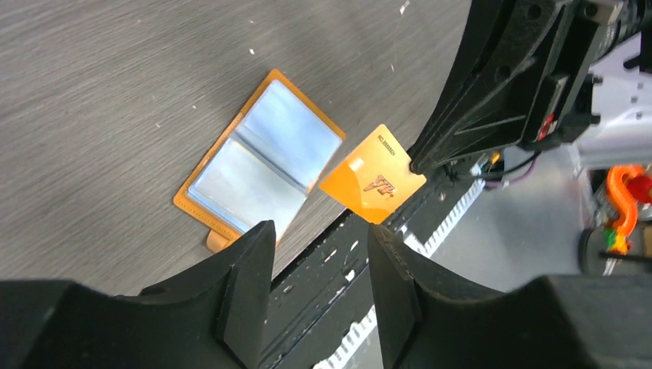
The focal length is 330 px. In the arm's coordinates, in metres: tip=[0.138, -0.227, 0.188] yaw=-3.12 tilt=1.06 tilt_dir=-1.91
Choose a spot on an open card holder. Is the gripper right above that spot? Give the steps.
Open card holder: pixel (262, 161)
Where the gripper would land: (218, 218)
Offset right in the image ~ 0.038 m
Offset up in the image ~ 0.053 m
Image right, in the arm's axes = (cos(yaw), sin(yaw)) = (cos(-3.12), sin(-3.12)) = (-1.000, -0.022)
Image up, in the arm's axes = (-sin(yaw), cos(yaw)) = (0.022, -1.000)
Move = offset right * image right + offset up * image up = 0.038 * (-1.000, -0.022) + 0.053 * (0.022, -1.000) = (-0.037, -0.054) m
Target = tip + move = (0.138, -0.227) + (-0.037, -0.054) = (0.101, -0.281) m
Distance to move = sqrt((-0.037)**2 + (-0.054)**2) = 0.065 m
Lined up (within 0.02 m)? 0.065 >= 0.02, so no
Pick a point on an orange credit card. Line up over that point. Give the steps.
Orange credit card: pixel (372, 184)
Where the gripper would land: (218, 218)
Offset right in the image ~ 0.068 m
Offset up in the image ~ 0.025 m
Image right, in the arm's axes = (cos(yaw), sin(yaw)) = (cos(-3.12), sin(-3.12)) = (-1.000, -0.022)
Image up, in the arm's axes = (-sin(yaw), cos(yaw)) = (0.022, -1.000)
Move = offset right * image right + offset up * image up = 0.068 * (-1.000, -0.022) + 0.025 * (0.022, -1.000) = (-0.067, -0.026) m
Target = tip + move = (0.138, -0.227) + (-0.067, -0.026) = (0.071, -0.253) m
Distance to move = sqrt((-0.067)**2 + (-0.026)**2) = 0.072 m
Already lined up (within 0.02 m)? 0.072 >= 0.02, so no
